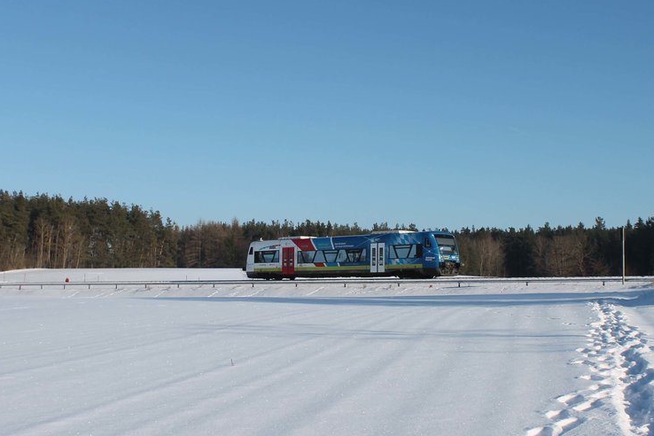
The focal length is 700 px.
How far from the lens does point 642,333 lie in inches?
501

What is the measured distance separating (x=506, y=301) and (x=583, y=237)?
5646 centimetres

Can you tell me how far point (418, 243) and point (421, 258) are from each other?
855 mm

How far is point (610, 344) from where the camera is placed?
1137cm

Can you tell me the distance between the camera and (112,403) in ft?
23.3

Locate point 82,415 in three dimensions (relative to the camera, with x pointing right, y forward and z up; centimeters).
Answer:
(-229, 660, -186)

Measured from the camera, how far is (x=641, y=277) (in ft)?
123

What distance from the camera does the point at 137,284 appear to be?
4411cm

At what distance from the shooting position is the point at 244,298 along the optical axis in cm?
3264

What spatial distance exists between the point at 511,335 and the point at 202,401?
7.56 meters

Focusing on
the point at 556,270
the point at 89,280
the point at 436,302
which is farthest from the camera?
the point at 556,270

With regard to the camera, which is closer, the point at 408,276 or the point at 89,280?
the point at 408,276

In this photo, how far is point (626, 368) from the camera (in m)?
8.86

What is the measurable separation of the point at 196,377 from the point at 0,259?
75.7 metres

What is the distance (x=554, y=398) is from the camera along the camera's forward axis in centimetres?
703

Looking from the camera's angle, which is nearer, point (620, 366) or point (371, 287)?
point (620, 366)

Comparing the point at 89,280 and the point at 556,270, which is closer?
the point at 89,280

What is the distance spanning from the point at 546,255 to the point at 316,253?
42.1 metres

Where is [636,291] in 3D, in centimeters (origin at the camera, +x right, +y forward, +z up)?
(1285, 2893, -304)

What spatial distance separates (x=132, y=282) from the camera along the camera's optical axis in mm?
48909

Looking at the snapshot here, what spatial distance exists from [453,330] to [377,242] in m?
25.7

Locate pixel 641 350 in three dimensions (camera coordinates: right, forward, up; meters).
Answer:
(4.69, 10.39, -1.98)

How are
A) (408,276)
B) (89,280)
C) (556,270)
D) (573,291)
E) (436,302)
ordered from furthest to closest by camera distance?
(556,270)
(89,280)
(408,276)
(573,291)
(436,302)
